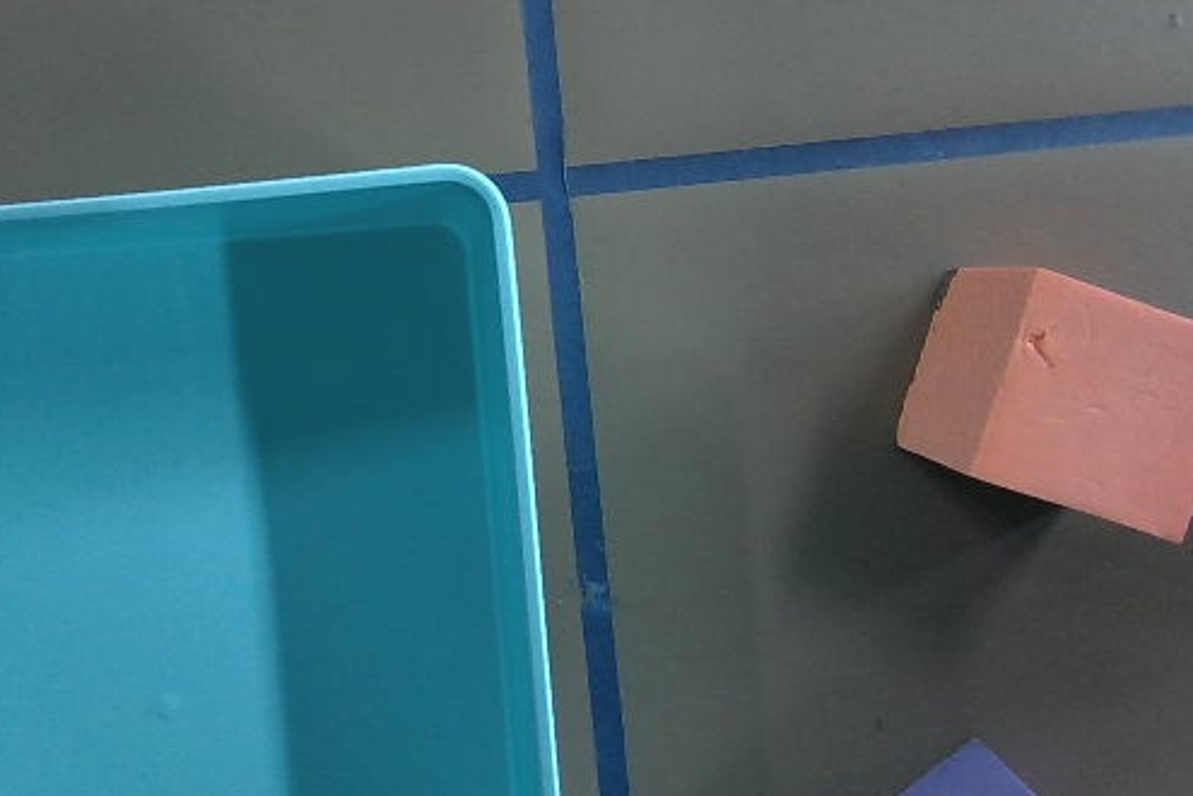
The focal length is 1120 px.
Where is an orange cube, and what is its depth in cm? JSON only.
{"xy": [1061, 391], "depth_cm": 30.9}
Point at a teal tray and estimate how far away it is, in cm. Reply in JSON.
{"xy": [114, 512], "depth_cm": 36.4}
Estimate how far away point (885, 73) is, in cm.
36.5
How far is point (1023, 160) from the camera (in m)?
0.36
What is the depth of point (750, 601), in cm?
36.7
